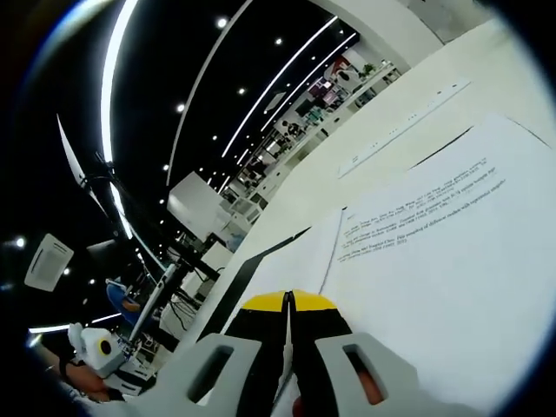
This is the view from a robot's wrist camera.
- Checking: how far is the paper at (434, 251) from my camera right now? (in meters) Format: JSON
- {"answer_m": 0.072}
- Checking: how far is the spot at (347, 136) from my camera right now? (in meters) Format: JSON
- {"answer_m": 0.509}
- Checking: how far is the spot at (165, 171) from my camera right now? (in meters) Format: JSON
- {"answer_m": 3.670}
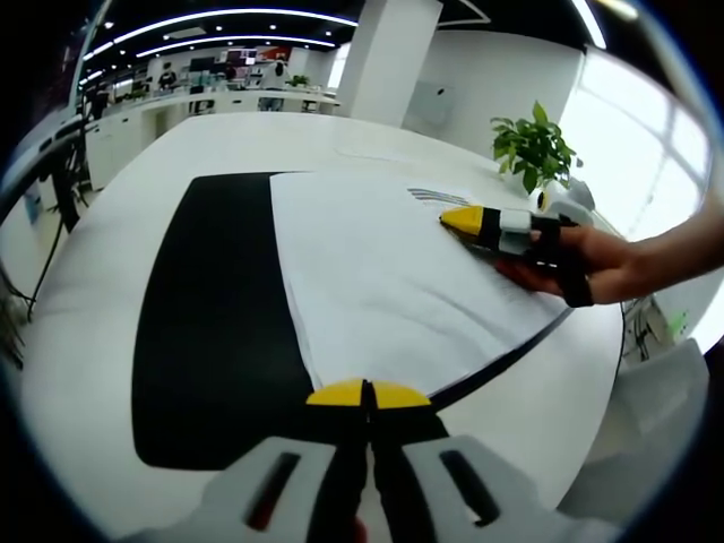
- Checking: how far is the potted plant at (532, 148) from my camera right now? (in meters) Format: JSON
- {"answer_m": 0.612}
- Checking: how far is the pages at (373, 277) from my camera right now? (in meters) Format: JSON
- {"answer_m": 0.183}
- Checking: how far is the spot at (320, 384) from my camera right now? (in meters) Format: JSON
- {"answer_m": 0.115}
